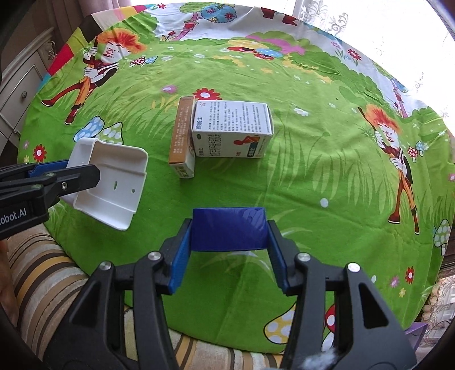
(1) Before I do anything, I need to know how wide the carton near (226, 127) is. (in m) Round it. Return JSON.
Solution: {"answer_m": 0.07}
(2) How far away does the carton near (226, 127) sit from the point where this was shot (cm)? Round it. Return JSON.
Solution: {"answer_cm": 14}
